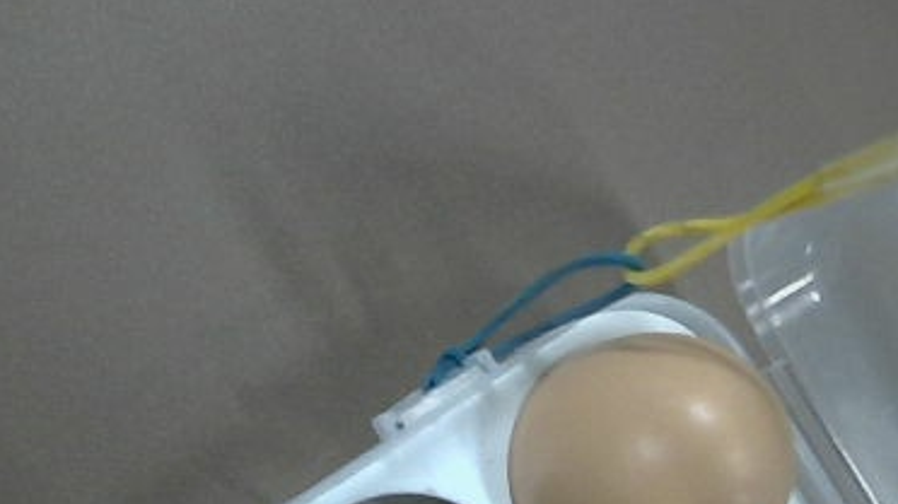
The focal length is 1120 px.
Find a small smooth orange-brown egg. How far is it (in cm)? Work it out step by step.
Pixel: (652, 447)
Opposite edges: (510, 464), (792, 464)
Size in the image = 792 − 510 = 282 px
Physical size ≈ 4.5 cm
Depth = focal length × physical size ÷ size in the image = 1120 × 4.5 ÷ 282 = 17.9 cm
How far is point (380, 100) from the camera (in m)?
0.221
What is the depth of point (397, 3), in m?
0.226
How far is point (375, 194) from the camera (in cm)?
21.7
